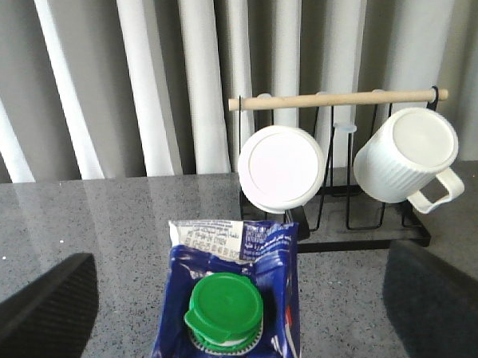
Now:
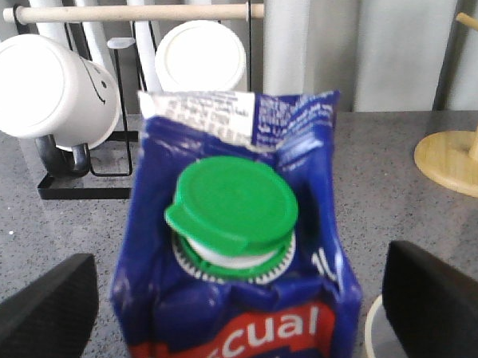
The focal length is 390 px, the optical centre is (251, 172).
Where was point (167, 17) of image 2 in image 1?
[365, 102]
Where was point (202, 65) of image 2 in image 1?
[426, 144]
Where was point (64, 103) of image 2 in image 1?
[320, 181]
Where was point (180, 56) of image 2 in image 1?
[407, 137]
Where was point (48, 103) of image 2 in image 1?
[307, 181]
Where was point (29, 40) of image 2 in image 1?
[286, 131]
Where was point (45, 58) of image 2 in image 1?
[302, 145]
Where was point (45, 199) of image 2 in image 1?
hidden
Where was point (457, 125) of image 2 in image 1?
out of view
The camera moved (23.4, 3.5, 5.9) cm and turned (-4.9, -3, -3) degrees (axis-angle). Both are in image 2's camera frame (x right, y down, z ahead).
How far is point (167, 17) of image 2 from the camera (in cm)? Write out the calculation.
In image 1: (365, 102)
Lens distortion: small
Corrected for the turn = (365, 102) rotated by (4.9, 3, 3) degrees = (394, 72)
Parallax in x = 394 - 167 = 227 px
Pixels from centre = 394 - 251 = 143 px
Depth = (focal length * move right - pixels from centre * move ahead) / parallax = (390 * 23.4 - 143 * 5.9) / 227 = (9126 - 843.7) / 227 = 8282.3 / 227 = 36.5 cm
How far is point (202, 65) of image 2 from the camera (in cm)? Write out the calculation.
In image 1: (426, 144)
Lens distortion: small
Corrected for the turn = (426, 144) rotated by (4.9, 3, 3) degrees = (455, 119)
Parallax in x = 455 - 202 = 253 px
Pixels from centre = 455 - 251 = 204 px
Depth = (focal length * move right - pixels from centre * move ahead) / parallax = (390 * 23.4 - 204 * 5.9) / 253 = (9126 - 1203.6) / 253 = 7922.4 / 253 = 31.3 cm
